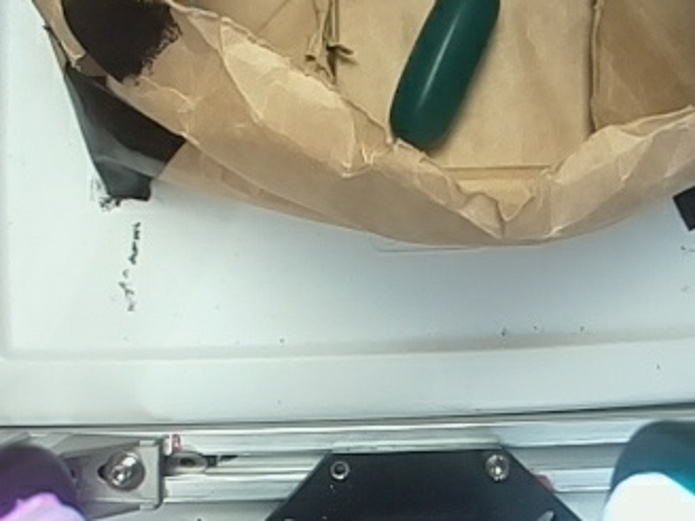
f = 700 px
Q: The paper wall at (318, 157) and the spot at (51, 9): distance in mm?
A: 81 mm
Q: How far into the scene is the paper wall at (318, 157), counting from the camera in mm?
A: 163 mm
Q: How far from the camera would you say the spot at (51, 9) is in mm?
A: 174 mm
